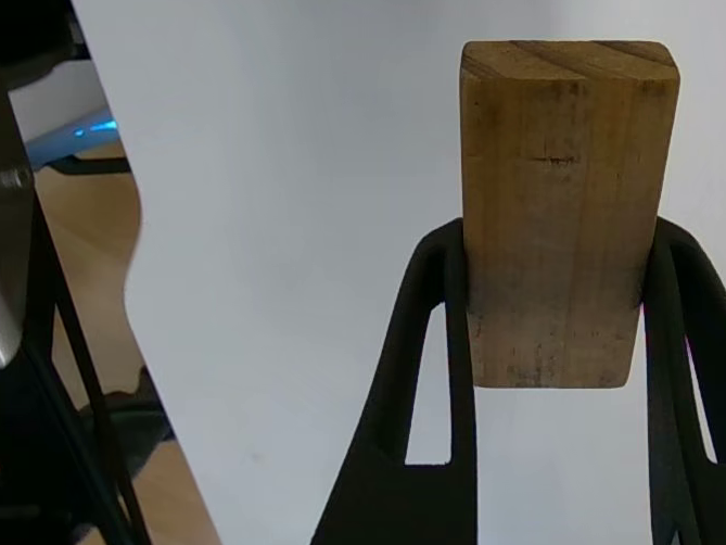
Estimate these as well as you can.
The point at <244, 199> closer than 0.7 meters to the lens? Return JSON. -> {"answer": true}
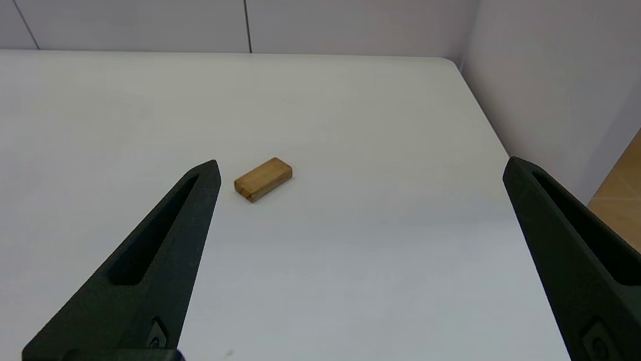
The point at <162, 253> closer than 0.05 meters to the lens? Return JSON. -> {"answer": false}
